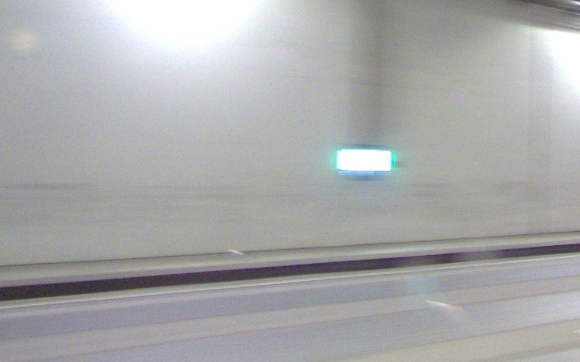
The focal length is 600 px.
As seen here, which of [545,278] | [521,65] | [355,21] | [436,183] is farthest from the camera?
[521,65]

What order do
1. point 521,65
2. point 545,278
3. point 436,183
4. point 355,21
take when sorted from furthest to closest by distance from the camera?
point 521,65 → point 436,183 → point 355,21 → point 545,278

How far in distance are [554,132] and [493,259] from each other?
12.5 feet

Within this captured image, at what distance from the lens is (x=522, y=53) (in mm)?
11186

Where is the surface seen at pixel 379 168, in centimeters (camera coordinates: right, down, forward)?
(151, -20, 996)

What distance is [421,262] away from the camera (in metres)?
8.70

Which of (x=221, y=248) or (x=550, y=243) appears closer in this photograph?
(x=221, y=248)

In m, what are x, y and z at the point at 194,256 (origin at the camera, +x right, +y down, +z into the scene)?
(-1.28, 1.00, 8.66)

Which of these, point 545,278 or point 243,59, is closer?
point 545,278

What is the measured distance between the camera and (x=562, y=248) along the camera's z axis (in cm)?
986

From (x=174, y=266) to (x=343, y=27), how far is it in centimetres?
440

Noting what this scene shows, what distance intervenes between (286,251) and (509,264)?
3311 millimetres

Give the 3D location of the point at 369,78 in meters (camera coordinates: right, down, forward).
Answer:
(1.32, -1.63, 9.82)

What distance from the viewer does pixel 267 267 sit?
822cm

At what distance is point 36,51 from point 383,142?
5194 mm

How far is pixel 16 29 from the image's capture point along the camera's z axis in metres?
7.87

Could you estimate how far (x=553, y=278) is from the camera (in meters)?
7.54

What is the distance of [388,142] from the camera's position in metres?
10.0

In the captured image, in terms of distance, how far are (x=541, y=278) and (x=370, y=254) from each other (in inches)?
93.8

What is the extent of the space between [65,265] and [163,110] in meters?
2.28

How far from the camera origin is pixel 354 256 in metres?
8.64

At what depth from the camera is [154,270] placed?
783cm
